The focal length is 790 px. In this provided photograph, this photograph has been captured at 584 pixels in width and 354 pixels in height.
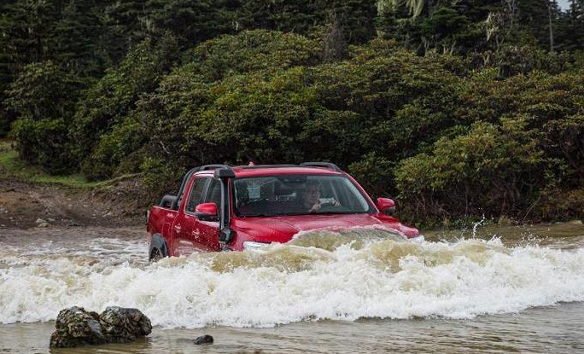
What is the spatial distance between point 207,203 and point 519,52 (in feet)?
72.7

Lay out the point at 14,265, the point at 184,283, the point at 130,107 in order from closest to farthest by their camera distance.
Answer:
the point at 184,283, the point at 14,265, the point at 130,107

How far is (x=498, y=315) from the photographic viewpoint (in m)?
7.79

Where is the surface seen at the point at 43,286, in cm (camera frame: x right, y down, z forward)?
(-287, 127, 919)

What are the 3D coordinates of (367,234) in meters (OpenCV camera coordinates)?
(0.87, 0.66, 9.05)

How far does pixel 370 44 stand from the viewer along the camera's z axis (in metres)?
29.3

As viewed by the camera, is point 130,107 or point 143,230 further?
point 130,107

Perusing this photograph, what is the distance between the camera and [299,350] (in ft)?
20.4

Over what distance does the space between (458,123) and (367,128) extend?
276cm

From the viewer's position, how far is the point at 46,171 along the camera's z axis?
3816 centimetres

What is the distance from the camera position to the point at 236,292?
8.21 m

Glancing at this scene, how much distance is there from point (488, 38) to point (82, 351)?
2905 centimetres

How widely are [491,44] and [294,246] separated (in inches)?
1073

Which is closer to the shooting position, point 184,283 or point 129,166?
point 184,283

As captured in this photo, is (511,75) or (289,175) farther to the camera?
(511,75)

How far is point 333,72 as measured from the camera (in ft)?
82.0

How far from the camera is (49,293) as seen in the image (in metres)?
9.09

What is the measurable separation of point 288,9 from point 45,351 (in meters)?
34.2

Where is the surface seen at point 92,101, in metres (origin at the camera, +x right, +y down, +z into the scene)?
(-9.55, -3.60, 38.05)

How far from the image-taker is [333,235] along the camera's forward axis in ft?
29.1

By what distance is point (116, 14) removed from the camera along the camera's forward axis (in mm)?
45477

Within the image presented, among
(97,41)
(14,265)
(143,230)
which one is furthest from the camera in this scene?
(97,41)

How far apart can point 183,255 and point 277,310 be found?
267 centimetres
